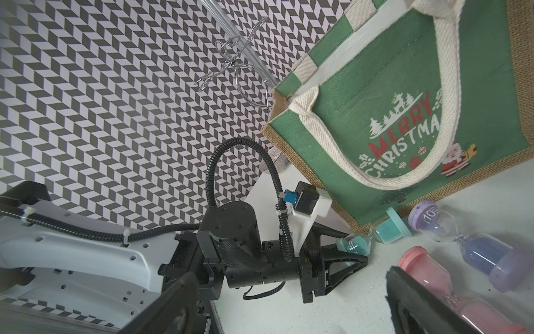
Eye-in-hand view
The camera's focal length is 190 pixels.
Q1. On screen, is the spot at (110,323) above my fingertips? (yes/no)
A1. No.

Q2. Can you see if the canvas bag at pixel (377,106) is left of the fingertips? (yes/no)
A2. no

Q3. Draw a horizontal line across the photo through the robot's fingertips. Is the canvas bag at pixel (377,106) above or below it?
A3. The canvas bag at pixel (377,106) appears above the robot's fingertips in the photo.

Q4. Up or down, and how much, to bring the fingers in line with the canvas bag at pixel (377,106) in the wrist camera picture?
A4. 6.2cm up.

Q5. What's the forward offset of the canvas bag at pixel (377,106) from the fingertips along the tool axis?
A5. I'd say 12.9cm.

